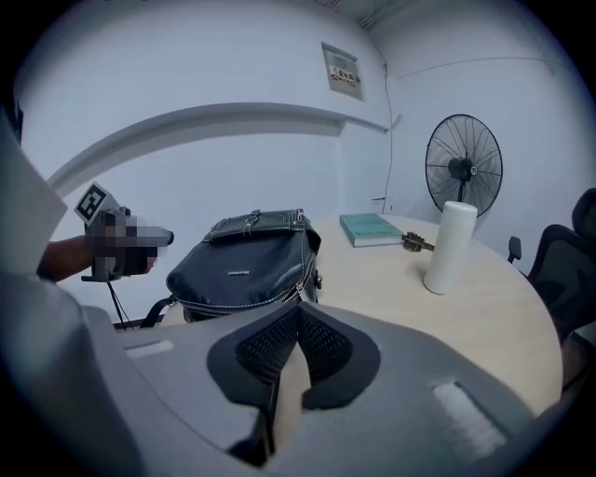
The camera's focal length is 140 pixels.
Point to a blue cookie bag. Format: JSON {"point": null}
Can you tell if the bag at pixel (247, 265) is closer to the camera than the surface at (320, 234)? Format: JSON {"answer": true}
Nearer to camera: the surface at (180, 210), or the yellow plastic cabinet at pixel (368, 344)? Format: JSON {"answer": null}
